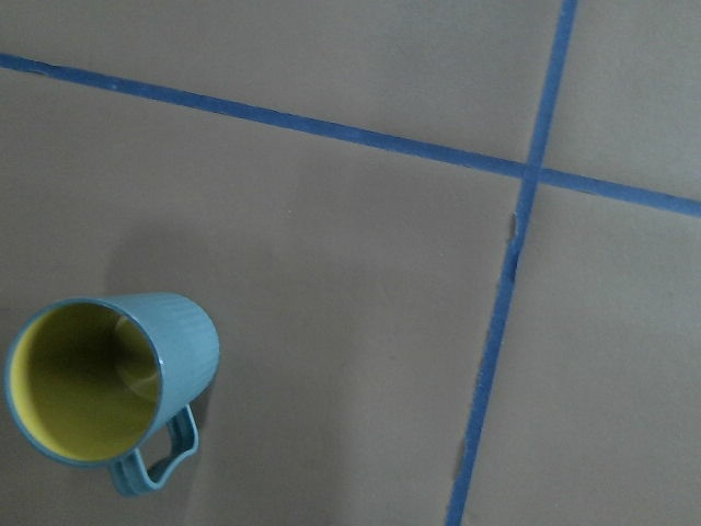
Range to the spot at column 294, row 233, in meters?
I'd say 0.342 meters.
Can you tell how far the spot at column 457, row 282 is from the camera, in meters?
About 0.336 meters from the camera.
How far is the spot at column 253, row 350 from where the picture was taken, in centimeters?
That's 34.4 centimeters.
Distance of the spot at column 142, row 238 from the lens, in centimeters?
Roughly 34.8 centimeters.
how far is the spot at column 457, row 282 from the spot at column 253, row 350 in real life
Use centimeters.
Just about 14.4 centimeters.
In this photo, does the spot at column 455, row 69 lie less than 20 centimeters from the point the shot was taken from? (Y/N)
N
